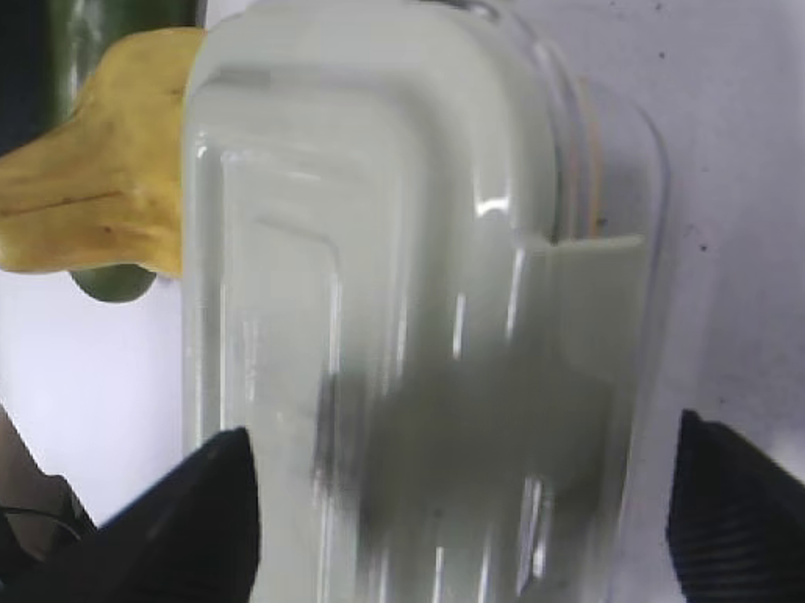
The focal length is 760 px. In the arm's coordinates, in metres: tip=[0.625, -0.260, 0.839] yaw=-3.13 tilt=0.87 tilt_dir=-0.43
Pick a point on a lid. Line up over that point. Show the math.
Lid: at (424, 363)
Going straight down, the gripper lands at: (467, 479)
Error right in the picture ~ 0.010 m (measured in the arm's xy plane; from this camera angle, the point appears left of the landing spot)
Error up in the picture ~ 0.021 m
Picture right, in the arm's axes = (cos(yaw), sin(yaw)) = (cos(-3.13), sin(-3.13)) = (-1.000, -0.012)
Picture up, in the arm's axes = (-sin(yaw), cos(yaw)) = (0.012, -1.000)
Move = error right * picture right + error up * picture up = 0.010 * (-1.000, -0.012) + 0.021 * (0.012, -1.000) = (-0.010, -0.021) m
New position = tip + move = (0.625, -0.260) + (-0.010, -0.021) = (0.615, -0.281) m
Length of the move = sqrt((-0.010)**2 + (-0.021)**2) = 0.023 m
Already lined up (within 0.02 m)? 0.023 >= 0.02, so no
